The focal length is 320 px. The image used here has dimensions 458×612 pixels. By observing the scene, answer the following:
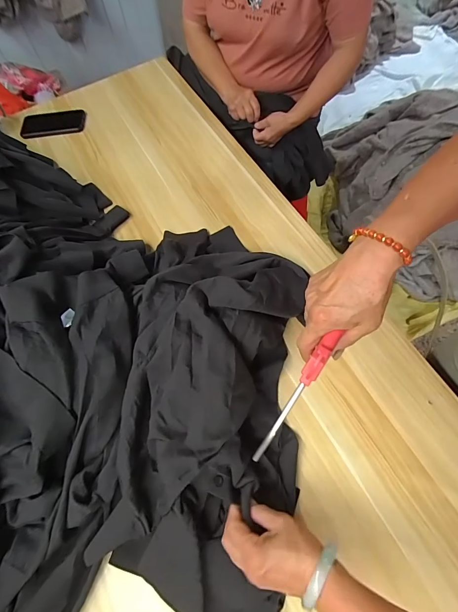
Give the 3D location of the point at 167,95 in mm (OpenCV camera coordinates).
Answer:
(-158, -543, 833)

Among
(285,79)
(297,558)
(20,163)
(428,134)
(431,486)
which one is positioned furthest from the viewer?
(428,134)

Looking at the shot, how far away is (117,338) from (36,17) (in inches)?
60.96

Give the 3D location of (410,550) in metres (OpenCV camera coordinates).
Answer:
(0.231, 0.312, 0.412)

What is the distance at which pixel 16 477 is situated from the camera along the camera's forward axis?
401 mm

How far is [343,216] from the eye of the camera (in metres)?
1.408

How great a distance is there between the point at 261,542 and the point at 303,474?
0.432 feet

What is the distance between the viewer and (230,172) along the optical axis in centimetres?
71.2

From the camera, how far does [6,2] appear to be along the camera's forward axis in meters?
1.177

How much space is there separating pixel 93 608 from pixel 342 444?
385 millimetres

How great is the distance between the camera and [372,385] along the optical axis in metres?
0.505

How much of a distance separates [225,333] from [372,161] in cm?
112.3

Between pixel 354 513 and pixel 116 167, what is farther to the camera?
pixel 116 167

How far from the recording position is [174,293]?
48.8cm

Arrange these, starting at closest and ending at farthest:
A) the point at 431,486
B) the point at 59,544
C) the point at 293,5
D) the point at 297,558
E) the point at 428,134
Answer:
the point at 297,558
the point at 59,544
the point at 431,486
the point at 293,5
the point at 428,134

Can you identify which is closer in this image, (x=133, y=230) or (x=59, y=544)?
(x=59, y=544)

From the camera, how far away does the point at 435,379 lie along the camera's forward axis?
0.501 m

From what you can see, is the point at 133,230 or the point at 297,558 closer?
the point at 297,558

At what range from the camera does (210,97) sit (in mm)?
854

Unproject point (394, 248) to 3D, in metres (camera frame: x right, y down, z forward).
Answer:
(0.154, -0.053, 0.301)

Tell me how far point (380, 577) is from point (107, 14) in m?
1.958

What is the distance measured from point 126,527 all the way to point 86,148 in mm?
777

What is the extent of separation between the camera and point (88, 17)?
1.281 metres
